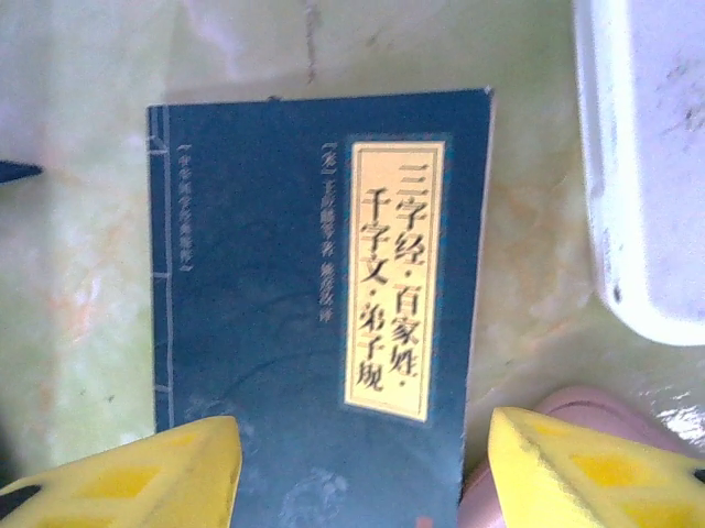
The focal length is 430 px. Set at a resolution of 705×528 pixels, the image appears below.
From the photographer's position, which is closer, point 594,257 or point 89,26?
point 594,257

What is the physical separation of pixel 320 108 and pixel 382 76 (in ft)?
0.087

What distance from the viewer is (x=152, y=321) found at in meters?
0.180

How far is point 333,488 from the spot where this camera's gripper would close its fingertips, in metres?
0.085

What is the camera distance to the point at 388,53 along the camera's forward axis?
0.481 feet

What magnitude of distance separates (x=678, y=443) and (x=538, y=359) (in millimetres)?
49

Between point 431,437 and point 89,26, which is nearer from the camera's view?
point 431,437

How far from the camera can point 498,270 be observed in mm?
146

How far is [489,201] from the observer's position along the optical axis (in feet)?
0.471

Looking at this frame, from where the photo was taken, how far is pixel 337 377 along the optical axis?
15.4 centimetres

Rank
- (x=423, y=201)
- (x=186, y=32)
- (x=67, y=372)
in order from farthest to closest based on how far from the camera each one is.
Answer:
(x=67, y=372) > (x=186, y=32) > (x=423, y=201)

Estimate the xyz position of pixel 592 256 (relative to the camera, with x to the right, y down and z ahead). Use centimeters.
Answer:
(7.6, -0.3, 13.7)

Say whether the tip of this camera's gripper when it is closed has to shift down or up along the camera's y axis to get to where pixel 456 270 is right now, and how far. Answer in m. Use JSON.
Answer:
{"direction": "up", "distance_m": 0.035}

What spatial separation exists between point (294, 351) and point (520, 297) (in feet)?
0.270

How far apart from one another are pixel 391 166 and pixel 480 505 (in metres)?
0.110

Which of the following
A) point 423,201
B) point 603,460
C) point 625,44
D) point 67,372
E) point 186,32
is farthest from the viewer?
point 67,372

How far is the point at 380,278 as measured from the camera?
0.465 ft

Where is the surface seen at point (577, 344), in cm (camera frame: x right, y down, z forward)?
(7.4, 2.7, 14.2)

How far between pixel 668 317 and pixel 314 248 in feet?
0.336

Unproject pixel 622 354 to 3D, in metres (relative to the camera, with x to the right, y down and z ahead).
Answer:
(0.087, 0.029, 0.138)

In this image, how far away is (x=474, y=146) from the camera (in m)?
0.122

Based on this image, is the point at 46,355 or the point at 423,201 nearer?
the point at 423,201

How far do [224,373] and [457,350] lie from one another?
9.3 cm

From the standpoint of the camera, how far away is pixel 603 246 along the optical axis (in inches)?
4.93

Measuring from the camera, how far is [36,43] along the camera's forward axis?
0.187 meters

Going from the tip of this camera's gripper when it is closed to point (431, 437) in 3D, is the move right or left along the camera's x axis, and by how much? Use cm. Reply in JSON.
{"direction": "right", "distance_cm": 2.4}

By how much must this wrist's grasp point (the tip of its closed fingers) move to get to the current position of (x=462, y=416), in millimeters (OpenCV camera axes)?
(33, 13, 45)
